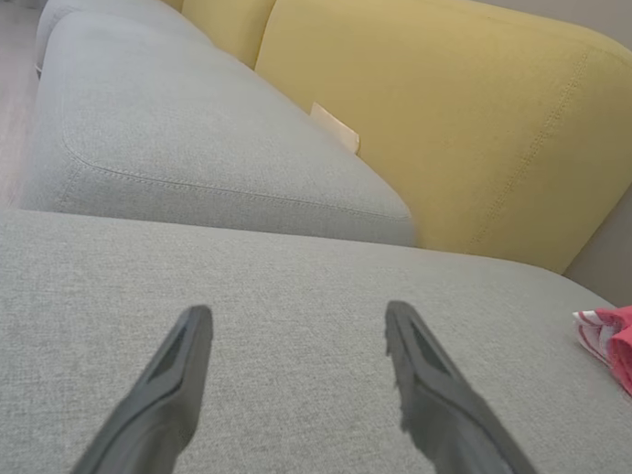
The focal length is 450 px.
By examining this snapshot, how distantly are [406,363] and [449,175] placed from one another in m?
0.73

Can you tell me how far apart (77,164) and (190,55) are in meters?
0.71

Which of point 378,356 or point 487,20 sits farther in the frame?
point 487,20

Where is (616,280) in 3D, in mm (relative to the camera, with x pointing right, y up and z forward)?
(546, -79, 821)

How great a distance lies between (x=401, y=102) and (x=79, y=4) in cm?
113.3

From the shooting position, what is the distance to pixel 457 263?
1.673ft

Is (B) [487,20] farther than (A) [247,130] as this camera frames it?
Yes

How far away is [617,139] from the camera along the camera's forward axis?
71.5 cm

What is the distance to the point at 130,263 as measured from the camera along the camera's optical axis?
0.906 ft

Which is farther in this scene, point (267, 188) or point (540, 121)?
point (540, 121)

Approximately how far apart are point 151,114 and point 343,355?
0.49m

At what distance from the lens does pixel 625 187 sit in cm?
79.2

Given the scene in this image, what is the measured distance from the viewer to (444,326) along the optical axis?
0.34 m

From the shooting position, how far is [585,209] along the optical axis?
30.58 inches

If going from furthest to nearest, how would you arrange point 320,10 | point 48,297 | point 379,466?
point 320,10, point 48,297, point 379,466

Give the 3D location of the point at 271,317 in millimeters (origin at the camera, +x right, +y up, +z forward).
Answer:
(-27, -49, 270)

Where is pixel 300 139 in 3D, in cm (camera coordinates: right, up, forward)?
(-2.8, 16.6, 78.7)

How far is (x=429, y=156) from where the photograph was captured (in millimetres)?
820

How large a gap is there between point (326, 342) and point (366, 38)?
3.048 ft

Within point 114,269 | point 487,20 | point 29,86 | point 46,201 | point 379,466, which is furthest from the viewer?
point 29,86

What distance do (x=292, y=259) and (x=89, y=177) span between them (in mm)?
279

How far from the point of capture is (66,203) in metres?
0.49

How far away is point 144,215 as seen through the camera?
1.671ft
